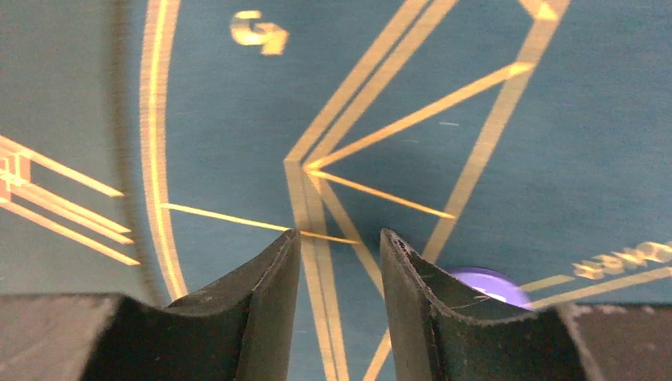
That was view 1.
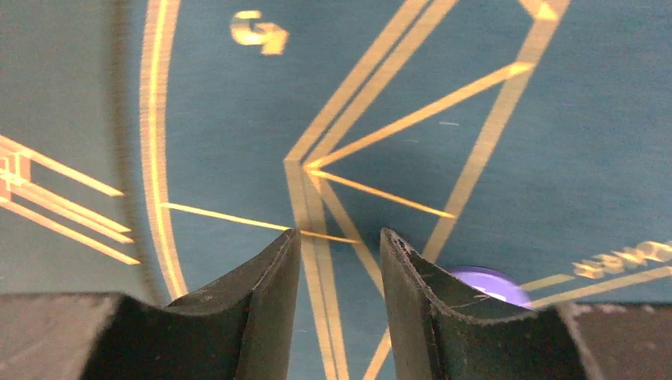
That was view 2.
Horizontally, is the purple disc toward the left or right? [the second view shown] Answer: right
